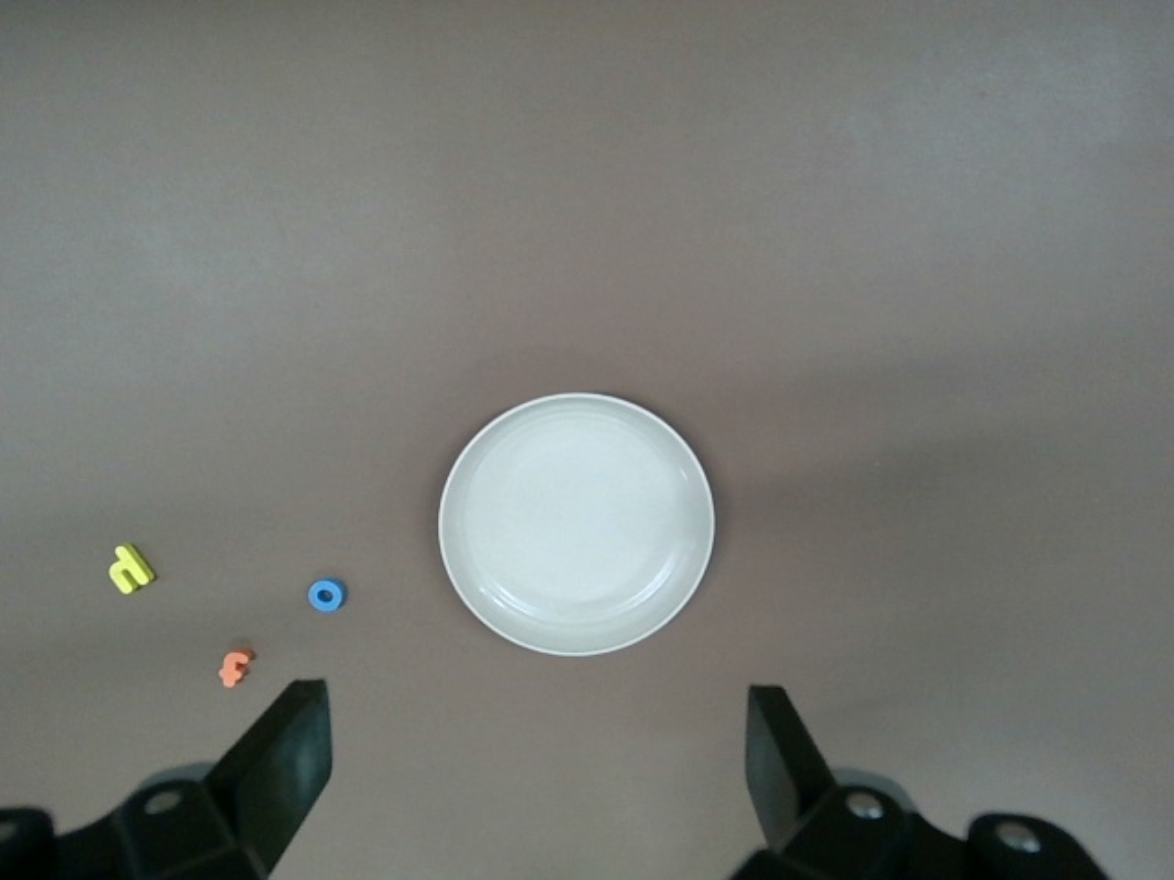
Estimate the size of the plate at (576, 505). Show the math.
Real size ≈ 19.9 cm
Edge pixels: (439, 525), (714, 525)
Apparent size = 714 - 439 = 275 px
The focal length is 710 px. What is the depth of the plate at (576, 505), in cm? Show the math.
Depth = focal length * real size / apparent size = 710 * 19.9 / 275 = 51.4 cm
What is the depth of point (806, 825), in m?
0.10
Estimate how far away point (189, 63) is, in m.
0.46
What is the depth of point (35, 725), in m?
0.55
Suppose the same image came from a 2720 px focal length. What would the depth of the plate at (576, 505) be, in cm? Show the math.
Depth = focal length * real size / apparent size = 2720 * 19.9 / 275 = 196.8 cm
